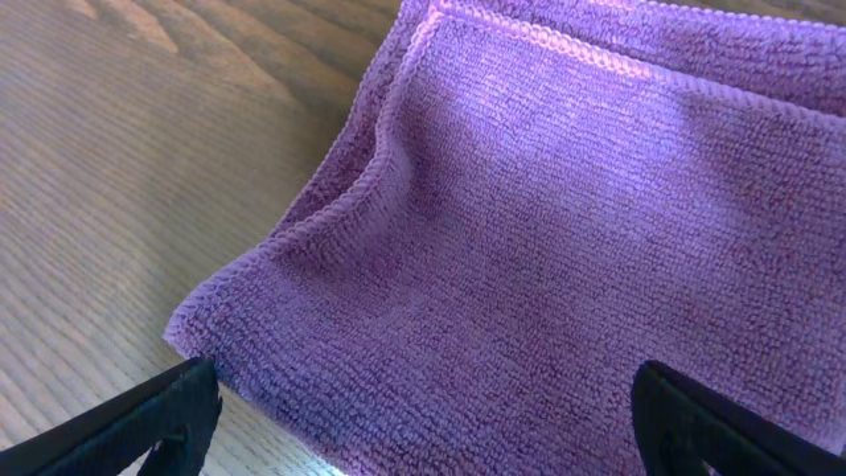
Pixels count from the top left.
From the wrist cam's point of view, where is the cloth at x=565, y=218 relative to the gripper's aim, horizontally and vertically?
Right: 46 millimetres, up: 20 millimetres
How far does the cloth lie from the point of view of this shot?
136 millimetres
